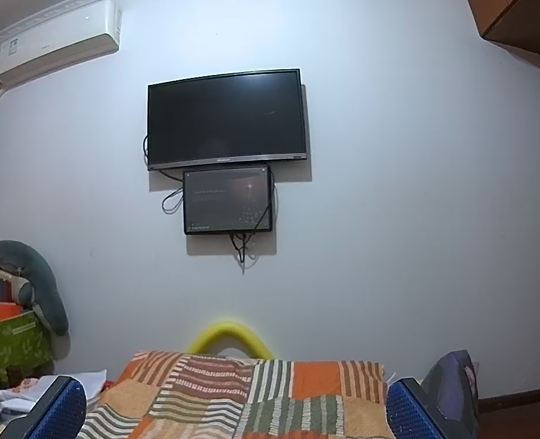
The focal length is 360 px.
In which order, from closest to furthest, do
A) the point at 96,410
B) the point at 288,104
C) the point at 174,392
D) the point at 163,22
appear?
the point at 96,410 → the point at 174,392 → the point at 288,104 → the point at 163,22

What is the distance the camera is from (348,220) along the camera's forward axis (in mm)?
1601

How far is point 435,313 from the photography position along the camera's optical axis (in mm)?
1553

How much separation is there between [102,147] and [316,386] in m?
1.56

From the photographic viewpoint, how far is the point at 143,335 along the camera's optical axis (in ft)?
5.37

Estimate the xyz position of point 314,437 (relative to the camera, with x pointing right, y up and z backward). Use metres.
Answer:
(0.091, -0.396, -0.573)

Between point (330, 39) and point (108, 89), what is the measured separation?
1173mm

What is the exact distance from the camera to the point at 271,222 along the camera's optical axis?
5.114 ft

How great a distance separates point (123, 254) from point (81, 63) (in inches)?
45.75

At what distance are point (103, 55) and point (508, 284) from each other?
2.47 meters

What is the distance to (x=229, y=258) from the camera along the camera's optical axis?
5.346 ft

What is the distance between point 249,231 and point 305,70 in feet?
2.73

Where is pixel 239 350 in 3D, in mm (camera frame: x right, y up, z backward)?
(-139, -608, -1592)

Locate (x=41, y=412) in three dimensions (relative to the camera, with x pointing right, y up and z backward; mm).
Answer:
(-62, -50, -72)

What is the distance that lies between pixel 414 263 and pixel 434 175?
16.88 inches

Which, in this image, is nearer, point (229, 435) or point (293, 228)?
point (229, 435)

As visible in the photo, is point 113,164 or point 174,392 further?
point 113,164

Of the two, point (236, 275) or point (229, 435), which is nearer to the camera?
point (229, 435)

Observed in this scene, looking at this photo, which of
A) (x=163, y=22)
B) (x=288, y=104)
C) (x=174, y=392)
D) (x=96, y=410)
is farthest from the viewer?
(x=163, y=22)

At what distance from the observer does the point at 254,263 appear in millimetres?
1621

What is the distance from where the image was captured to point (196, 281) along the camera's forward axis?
5.358 ft

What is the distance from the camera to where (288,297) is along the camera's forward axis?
63.09 inches

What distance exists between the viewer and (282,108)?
1575 millimetres
